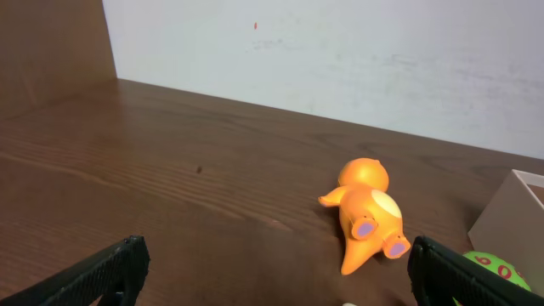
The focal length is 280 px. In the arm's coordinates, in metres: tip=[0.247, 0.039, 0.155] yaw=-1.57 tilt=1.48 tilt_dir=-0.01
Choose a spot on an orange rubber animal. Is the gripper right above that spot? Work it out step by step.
Orange rubber animal: at (371, 217)
Spot straight below the gripper: below the picture
Error right in the picture ≈ 0.108 m
Error up in the picture ≈ 0.133 m
Picture right, in the arm's axes = (cos(yaw), sin(yaw)) = (cos(-1.57), sin(-1.57)) = (0.001, -1.000)
Picture up, in the arm's axes = (-sin(yaw), cos(yaw)) = (1.000, 0.001)
Move = error right * picture right + error up * picture up = 0.108 * (0.001, -1.000) + 0.133 * (1.000, 0.001) = (0.133, -0.108) m
Target = tip + move = (0.247, 0.039) + (0.133, -0.108) = (0.380, -0.069) m
Distance to move = sqrt(0.133^2 + (-0.108)^2) = 0.171 m
Lined up (within 0.02 m)? 0.171 >= 0.02, so no
